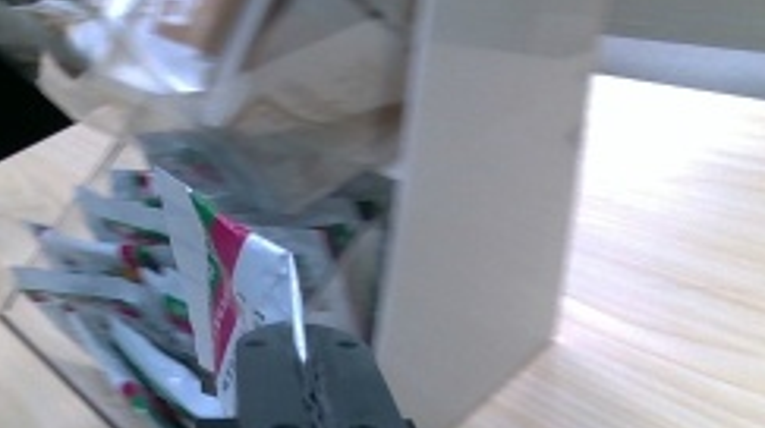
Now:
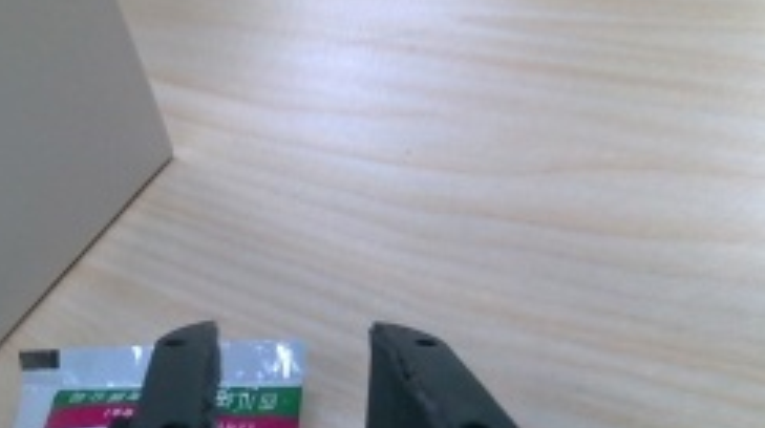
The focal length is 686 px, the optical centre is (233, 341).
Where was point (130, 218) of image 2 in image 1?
[525, 376]
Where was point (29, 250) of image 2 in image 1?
[474, 385]
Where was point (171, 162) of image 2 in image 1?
[552, 344]
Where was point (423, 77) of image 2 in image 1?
[750, 326]
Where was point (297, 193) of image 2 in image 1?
[654, 387]
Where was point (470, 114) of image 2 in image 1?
out of view
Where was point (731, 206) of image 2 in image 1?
out of view
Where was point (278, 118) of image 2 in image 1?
[634, 330]
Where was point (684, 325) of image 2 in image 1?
out of view
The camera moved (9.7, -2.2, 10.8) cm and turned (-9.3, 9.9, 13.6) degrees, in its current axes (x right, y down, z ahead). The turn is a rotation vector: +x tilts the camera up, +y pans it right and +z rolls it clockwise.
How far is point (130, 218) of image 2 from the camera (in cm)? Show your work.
Match in image 1: (525, 376)
Lens distortion: small
With the camera's turn undone = (525, 376) rotated by (9.3, -9.9, -13.6) degrees = (384, 213)
Shift in x = 384 - 130 = 254 px
Pixels from centre = 384 - 233 = 151 px
Depth = (focal length · move right - pixels from centre · move ahead) / shift = (686 · 9.7 - 151 · 10.8) / 254 = (6654.2 - 1630.8) / 254 = 5023.4 / 254 = 19.8 cm
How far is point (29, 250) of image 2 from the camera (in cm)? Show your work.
Match in image 1: (474, 385)
Lens distortion: small
With the camera's turn undone = (474, 385) rotated by (9.3, -9.9, -13.6) degrees = (340, 232)
Shift in x = 340 - 29 = 311 px
Pixels from centre = 340 - 233 = 107 px
Depth = (focal length · move right - pixels from centre · move ahead) / shift = (686 · 9.7 - 107 · 10.8) / 311 = (6654.2 - 1155.6) / 311 = 5498.6 / 311 = 17.7 cm
